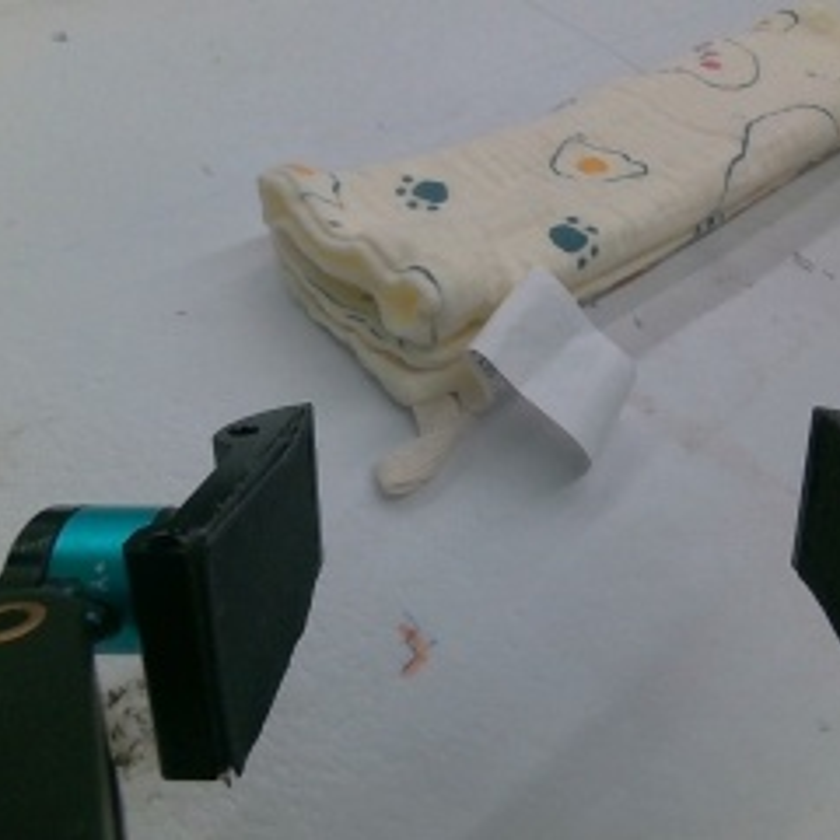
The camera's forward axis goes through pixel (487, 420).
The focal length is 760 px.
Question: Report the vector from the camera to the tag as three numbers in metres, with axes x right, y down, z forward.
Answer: 0.015, -0.013, 0.179

